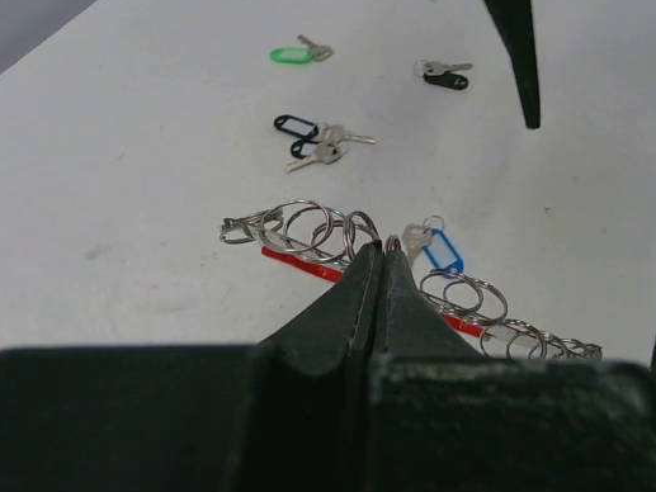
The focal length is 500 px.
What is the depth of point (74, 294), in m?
0.397
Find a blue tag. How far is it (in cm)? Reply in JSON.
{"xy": [442, 252], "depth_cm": 41.1}
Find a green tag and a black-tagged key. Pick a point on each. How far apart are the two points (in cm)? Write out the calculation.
Green tag: pixel (289, 53), depth: about 54.6 cm
Black-tagged key: pixel (452, 81), depth: about 51.9 cm
Difference across the image: about 17.9 cm
Depth difference = 54.6 - 51.9 = 2.7 cm
Distance = sqrt(difference across the image^2 + depth difference^2) = sqrt(17.9^2 + 2.7^2) = 18.1 cm
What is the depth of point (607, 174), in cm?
45.4
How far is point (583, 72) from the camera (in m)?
0.528
